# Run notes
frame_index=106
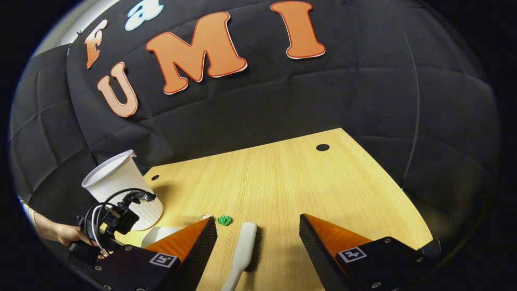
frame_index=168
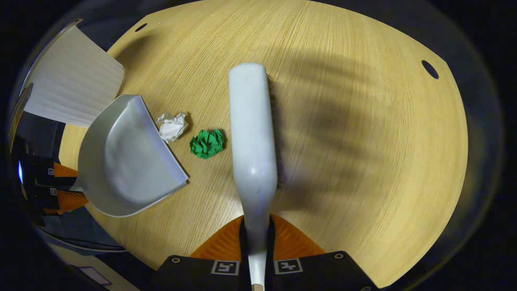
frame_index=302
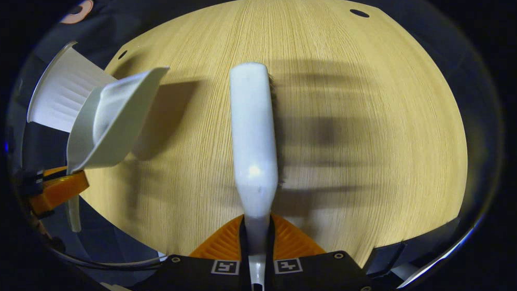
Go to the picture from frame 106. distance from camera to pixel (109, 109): 0.680 m
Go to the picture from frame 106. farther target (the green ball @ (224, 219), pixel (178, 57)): pixel (178, 57)
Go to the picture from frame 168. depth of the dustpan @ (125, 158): 0.211 m
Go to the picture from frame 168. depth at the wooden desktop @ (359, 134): 0.177 m
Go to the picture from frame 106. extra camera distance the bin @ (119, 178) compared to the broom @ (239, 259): 0.118 m
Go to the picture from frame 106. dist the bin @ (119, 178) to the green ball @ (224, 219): 0.343 m
